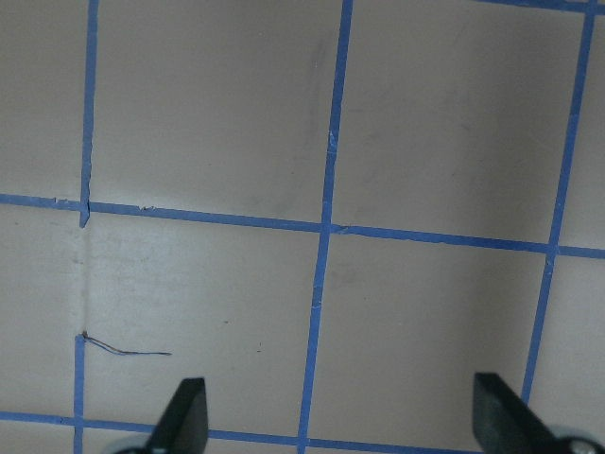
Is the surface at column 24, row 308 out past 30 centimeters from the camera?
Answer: Yes.
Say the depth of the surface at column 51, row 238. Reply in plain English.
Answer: The surface at column 51, row 238 lies at roughly 45.2 centimeters from the camera.
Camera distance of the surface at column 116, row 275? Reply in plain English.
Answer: The distance between the lens and the surface at column 116, row 275 is 45.8 centimeters.
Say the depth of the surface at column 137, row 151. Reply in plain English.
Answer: From where the picture was taken, the surface at column 137, row 151 is about 44.1 centimeters away.
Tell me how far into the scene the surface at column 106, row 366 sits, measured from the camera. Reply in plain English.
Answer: The distance between the lens and the surface at column 106, row 366 is 47.2 centimeters.
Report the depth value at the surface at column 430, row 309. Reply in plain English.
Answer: The distance between the lens and the surface at column 430, row 309 is 46.6 centimeters.
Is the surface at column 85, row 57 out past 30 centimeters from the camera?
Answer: Yes.
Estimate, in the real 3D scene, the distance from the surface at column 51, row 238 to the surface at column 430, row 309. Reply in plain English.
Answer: The real-world distance between the surface at column 51, row 238 and the surface at column 430, row 309 is approximately 40.2 centimeters.
